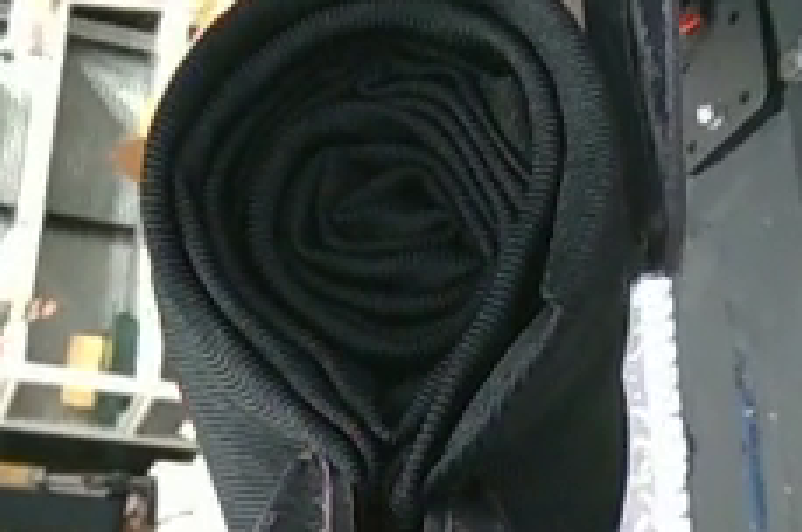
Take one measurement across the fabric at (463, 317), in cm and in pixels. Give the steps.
Physical size ≈ 4.8 cm
Edges: (178, 371), (625, 287)
Size in the image = sqrt((625 - 178)^2 + (371 - 287)^2) = 455 px
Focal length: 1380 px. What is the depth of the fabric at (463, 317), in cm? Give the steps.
Depth = focal length * physical size / size in the image = 1380 * 4.8 / 455 = 14.6 cm
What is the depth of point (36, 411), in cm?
412.2
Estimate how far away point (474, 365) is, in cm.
13.5
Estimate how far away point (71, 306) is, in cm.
425.9
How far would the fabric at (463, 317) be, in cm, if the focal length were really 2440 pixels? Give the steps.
Depth = focal length * physical size / size in the image = 2440 * 4.8 / 455 = 25.7 cm
